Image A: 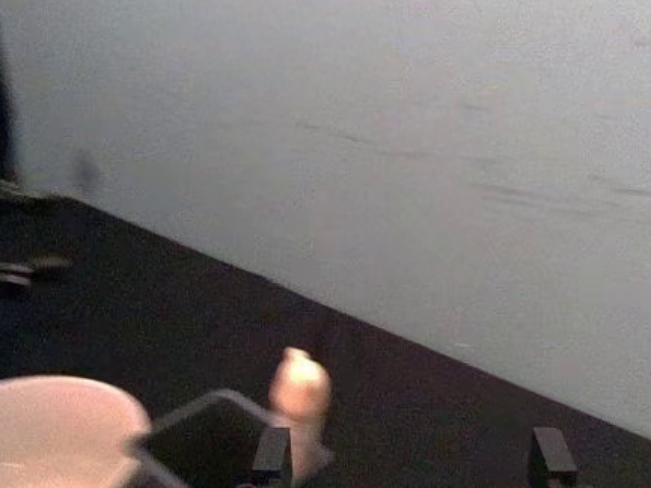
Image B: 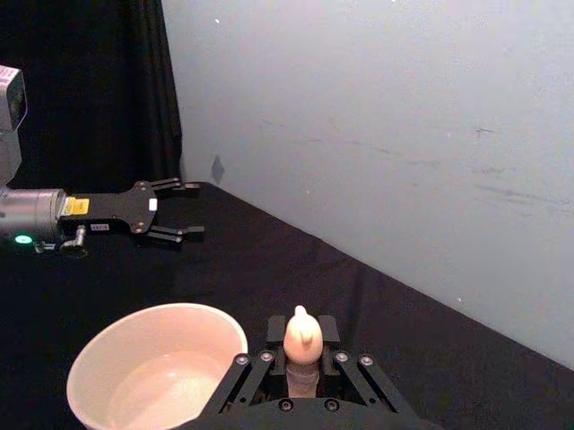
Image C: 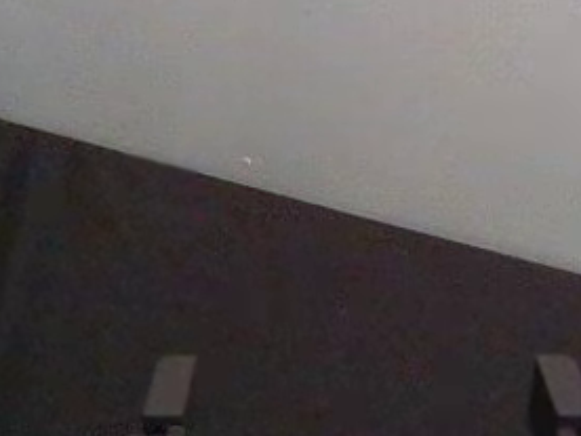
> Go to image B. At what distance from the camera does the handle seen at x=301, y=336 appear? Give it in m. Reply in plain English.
0.14m from the camera.
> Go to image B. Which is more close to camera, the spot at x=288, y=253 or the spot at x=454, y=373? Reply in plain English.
The spot at x=454, y=373 is nearer.
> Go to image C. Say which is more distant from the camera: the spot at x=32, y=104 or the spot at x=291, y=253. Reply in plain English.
The spot at x=32, y=104 is deeper.
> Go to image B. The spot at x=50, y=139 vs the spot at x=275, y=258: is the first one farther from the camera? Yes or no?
yes
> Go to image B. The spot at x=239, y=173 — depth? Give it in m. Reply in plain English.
About 0.80m.
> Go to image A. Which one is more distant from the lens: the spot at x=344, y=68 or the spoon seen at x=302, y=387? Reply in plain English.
The spot at x=344, y=68 is the farther one.
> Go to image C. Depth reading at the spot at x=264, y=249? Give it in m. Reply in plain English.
Approximately 0.41m.
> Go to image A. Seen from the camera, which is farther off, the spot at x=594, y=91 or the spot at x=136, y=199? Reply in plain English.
The spot at x=136, y=199 is the farther one.
